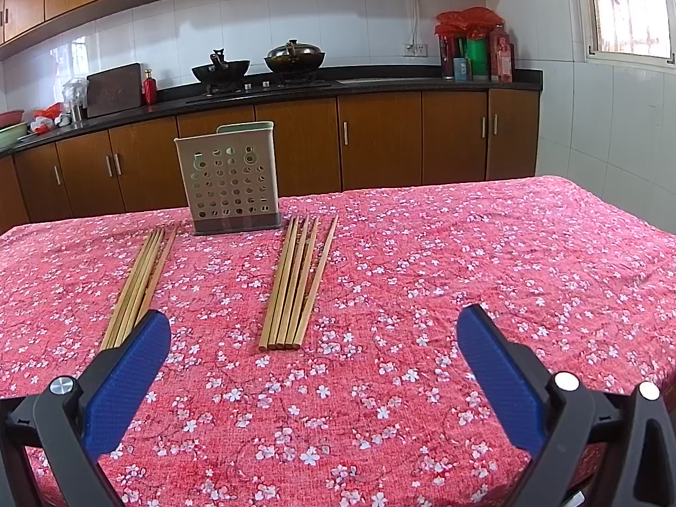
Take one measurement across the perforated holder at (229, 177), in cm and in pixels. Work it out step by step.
Physical size: about 13.0 cm
Opposite edges: (183, 182), (276, 174)
Size in pixels = sqrt((276 - 183)^2 + (182 - 174)^2) = 93 px
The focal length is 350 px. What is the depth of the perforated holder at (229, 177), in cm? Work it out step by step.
Depth = focal length * physical size / size in pixels = 350 * 13.0 / 93 = 48.9 cm
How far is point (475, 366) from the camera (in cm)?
9.2
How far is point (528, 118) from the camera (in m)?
1.615
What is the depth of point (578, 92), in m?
1.268
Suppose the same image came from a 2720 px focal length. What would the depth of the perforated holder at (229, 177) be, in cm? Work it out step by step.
Depth = focal length * physical size / size in pixels = 2720 * 13.0 / 93 = 380.2 cm
